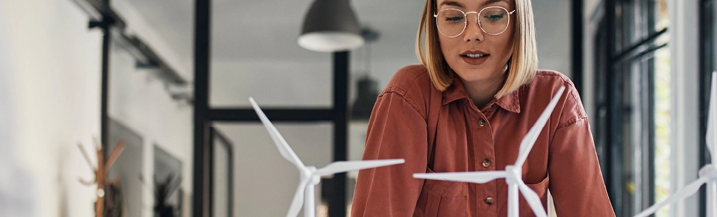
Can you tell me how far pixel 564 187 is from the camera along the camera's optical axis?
4.18 feet

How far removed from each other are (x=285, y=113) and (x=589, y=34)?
92.4 inches

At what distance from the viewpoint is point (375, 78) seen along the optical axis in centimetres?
572

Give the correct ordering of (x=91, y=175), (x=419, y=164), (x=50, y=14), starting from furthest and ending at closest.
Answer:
1. (x=91, y=175)
2. (x=50, y=14)
3. (x=419, y=164)

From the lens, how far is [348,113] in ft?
18.8

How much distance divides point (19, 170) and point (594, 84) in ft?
15.6

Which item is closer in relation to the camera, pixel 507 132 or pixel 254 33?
pixel 507 132

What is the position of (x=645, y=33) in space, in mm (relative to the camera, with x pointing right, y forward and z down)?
(1570, 4104, -410)

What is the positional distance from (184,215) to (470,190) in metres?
4.77

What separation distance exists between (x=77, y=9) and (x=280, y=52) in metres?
1.51

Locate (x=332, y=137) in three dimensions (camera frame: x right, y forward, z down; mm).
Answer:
(-201, 5691, 222)

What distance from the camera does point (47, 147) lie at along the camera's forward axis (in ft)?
14.5

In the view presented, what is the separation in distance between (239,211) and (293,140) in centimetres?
69

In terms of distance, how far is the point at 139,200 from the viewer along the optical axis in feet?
18.5

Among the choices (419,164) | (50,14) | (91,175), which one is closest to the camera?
(419,164)

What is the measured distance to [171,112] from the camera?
5701mm

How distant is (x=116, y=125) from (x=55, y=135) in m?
1.11

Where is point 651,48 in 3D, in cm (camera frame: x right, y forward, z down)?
(155, 396, -32)

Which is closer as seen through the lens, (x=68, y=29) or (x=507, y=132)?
(x=507, y=132)

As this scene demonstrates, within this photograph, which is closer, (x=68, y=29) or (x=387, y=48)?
(x=68, y=29)

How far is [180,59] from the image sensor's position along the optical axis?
581 centimetres

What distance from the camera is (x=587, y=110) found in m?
5.34

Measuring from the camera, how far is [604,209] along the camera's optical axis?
4.05 feet
